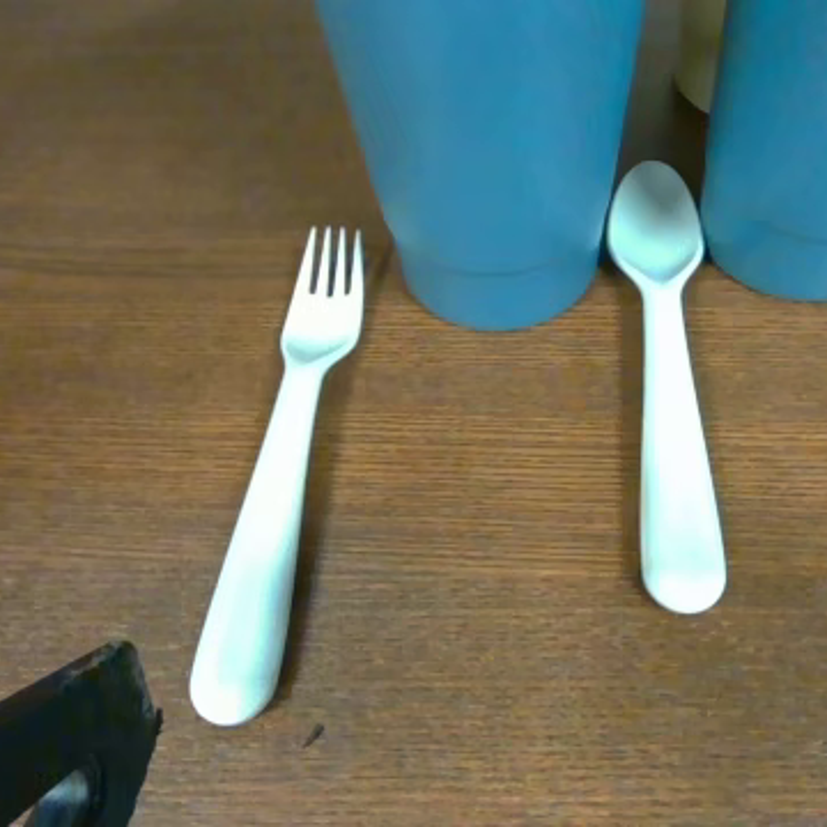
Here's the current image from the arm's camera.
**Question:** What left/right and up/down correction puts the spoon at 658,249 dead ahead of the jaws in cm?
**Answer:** right by 4.9; up by 1.1

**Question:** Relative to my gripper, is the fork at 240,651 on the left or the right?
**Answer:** left

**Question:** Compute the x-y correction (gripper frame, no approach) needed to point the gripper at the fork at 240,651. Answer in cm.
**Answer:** left by 6.8; down by 6.4

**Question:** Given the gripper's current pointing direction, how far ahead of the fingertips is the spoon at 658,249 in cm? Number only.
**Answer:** 18.3

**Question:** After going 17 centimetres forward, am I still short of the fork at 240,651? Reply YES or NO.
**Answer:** NO

